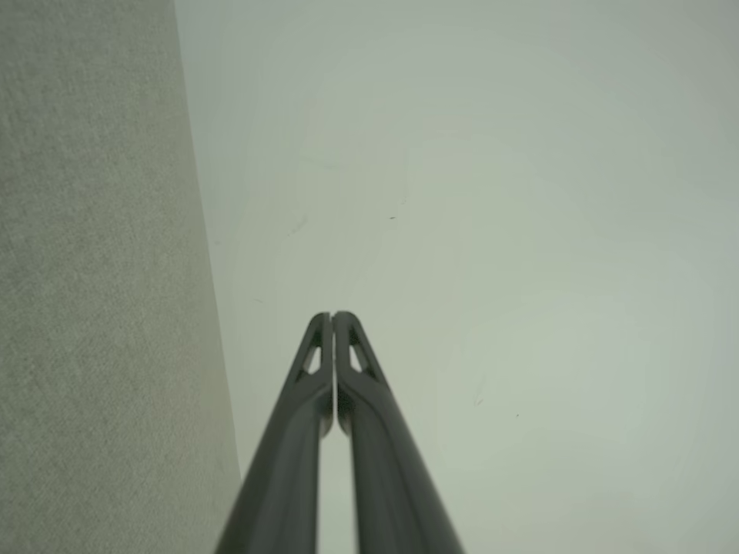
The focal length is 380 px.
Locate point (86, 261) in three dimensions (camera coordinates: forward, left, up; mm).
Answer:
(163, 134, 7)

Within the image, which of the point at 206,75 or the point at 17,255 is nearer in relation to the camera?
the point at 17,255

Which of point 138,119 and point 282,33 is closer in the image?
point 138,119

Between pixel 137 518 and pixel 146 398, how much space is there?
0.262 ft

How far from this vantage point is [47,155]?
134mm

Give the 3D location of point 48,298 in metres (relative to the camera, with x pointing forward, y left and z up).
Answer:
(0.140, 0.133, -0.009)

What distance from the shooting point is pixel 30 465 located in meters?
0.14

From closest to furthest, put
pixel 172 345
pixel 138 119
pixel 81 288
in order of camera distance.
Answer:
pixel 81 288 → pixel 138 119 → pixel 172 345

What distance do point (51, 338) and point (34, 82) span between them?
10.3 centimetres

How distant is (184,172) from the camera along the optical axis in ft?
0.93

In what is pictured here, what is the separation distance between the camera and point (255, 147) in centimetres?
53.6

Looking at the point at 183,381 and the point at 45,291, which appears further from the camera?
the point at 183,381

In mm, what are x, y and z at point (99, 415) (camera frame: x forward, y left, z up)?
(180, 140, -72)

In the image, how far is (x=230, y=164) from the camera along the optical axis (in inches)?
21.62

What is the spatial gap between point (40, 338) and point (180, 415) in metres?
0.18

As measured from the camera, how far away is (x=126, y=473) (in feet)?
0.69

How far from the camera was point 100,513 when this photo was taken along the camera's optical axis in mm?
186

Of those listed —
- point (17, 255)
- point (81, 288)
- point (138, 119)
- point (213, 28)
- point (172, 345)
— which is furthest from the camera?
point (213, 28)

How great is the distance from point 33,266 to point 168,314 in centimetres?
13.3

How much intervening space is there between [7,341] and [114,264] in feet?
0.24

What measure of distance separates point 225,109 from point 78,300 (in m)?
0.45

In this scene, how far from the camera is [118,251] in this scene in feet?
0.62

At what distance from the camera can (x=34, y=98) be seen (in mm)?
125
